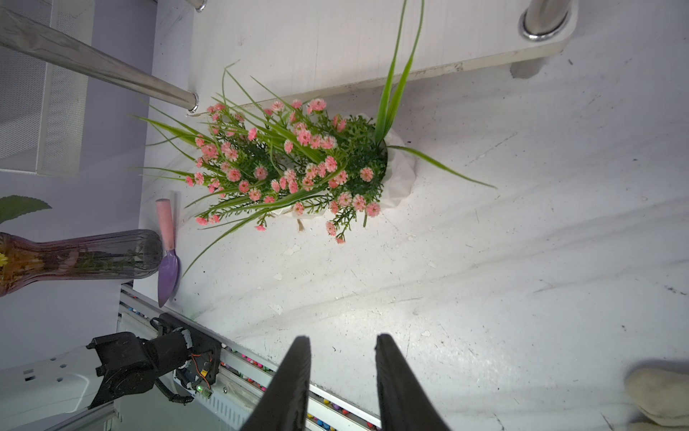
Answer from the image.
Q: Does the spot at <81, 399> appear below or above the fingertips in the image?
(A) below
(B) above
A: A
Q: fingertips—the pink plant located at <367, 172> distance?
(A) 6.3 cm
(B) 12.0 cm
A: B
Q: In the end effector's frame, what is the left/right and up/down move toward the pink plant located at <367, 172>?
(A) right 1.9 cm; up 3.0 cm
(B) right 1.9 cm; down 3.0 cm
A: A
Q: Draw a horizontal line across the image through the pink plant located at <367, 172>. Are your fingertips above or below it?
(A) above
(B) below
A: B
